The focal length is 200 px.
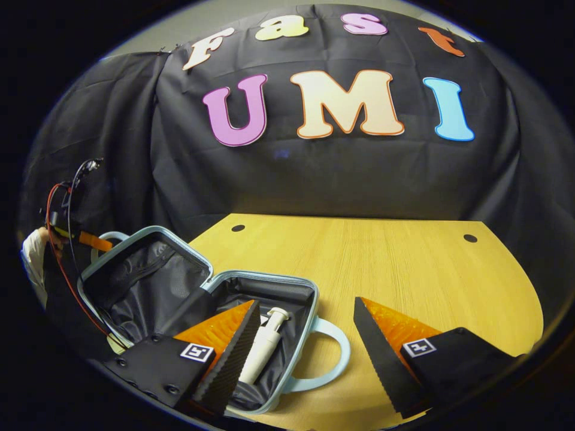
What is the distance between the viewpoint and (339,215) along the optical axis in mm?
726

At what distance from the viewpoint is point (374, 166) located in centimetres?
60.3

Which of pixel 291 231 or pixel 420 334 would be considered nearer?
pixel 420 334

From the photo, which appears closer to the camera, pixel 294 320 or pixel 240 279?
pixel 294 320

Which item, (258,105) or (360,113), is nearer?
(360,113)

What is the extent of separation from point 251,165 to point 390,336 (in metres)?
0.746

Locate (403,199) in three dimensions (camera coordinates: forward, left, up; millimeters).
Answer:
(616, -428, 73)

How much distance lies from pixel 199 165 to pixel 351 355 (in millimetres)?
931

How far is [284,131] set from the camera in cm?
63.3

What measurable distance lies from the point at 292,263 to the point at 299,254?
4.9 cm

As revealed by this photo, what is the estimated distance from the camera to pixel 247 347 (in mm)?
96

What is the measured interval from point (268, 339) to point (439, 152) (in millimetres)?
802

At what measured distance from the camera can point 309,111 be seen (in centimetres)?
57.7

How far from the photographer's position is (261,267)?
19.91 inches

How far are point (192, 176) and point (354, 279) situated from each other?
0.837m

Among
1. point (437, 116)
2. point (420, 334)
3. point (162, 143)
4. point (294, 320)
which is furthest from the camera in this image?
point (162, 143)

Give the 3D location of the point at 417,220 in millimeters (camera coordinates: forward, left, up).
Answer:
(621, -501, -19)

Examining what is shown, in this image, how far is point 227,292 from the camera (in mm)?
393

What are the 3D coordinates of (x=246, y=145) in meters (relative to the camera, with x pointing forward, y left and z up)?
(0.693, 0.165, 0.311)

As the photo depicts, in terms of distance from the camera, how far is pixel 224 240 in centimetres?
68.3

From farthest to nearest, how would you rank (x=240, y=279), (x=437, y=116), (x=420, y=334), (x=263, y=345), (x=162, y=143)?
(x=162, y=143) > (x=437, y=116) > (x=240, y=279) > (x=263, y=345) > (x=420, y=334)

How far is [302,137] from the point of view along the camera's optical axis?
0.628 m
